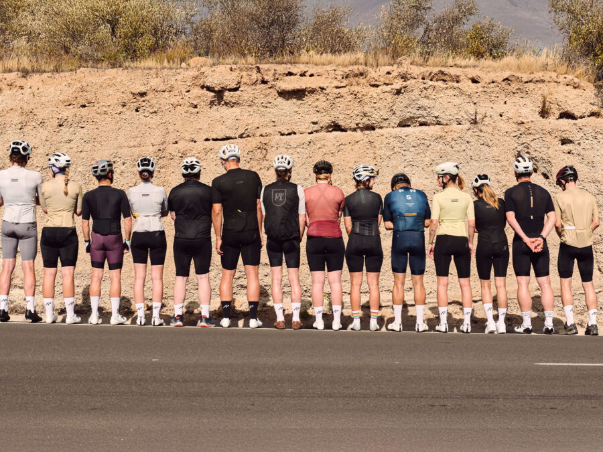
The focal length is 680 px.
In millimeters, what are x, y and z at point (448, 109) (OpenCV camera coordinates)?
(3107, -2463, 14461)

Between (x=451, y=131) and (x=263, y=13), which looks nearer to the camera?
(x=451, y=131)

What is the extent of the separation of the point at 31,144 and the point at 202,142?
3674mm

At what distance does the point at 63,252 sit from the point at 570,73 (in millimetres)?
11304

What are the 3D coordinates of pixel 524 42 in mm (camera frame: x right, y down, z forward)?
(5992, -4923, 18359)

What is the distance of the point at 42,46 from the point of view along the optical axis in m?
19.6

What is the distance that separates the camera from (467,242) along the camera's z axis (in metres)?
10.1

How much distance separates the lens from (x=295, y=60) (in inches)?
598

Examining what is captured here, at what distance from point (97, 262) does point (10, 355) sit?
2820 mm

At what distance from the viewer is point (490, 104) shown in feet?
47.7

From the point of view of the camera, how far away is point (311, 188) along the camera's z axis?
10.1 meters

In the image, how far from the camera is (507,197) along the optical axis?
10188 mm

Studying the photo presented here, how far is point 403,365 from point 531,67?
33.0 feet

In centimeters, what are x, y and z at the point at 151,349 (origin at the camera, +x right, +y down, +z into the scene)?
(-170, 141, 776)

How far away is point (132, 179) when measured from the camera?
14.5 metres

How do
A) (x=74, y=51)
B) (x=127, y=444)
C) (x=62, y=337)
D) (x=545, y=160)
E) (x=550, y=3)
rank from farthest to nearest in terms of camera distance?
(x=550, y=3)
(x=74, y=51)
(x=545, y=160)
(x=62, y=337)
(x=127, y=444)

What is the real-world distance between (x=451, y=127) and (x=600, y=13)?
866cm

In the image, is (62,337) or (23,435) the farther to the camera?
(62,337)

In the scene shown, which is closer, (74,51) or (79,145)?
(79,145)

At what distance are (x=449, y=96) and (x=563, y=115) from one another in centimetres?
244

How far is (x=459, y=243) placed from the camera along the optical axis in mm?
10016

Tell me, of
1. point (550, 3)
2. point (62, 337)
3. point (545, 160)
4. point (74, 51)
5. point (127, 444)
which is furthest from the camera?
point (550, 3)

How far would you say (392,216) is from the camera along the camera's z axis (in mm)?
10109
